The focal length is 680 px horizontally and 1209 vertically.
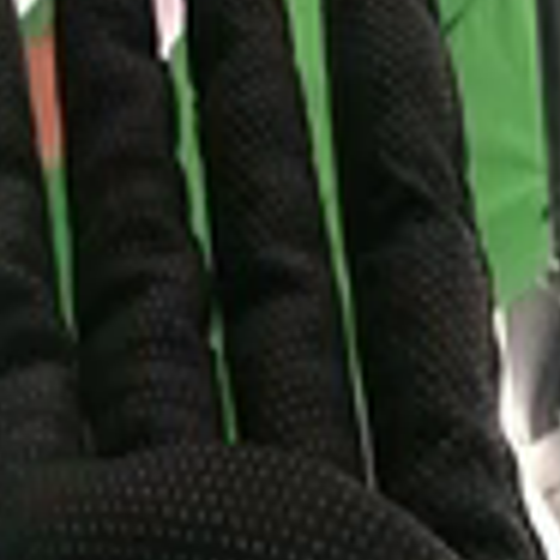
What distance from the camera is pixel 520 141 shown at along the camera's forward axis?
4.836 ft

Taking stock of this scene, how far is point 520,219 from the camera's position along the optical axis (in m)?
1.511

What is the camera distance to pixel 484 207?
58.60 inches

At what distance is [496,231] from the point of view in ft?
4.937

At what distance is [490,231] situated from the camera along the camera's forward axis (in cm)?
150.3
